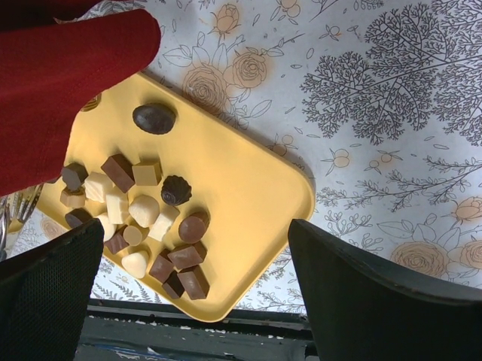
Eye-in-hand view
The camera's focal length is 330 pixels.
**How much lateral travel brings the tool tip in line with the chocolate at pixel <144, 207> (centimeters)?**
5.4 cm to the left.

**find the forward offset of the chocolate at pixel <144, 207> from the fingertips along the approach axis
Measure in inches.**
Approx. 4.3 in.

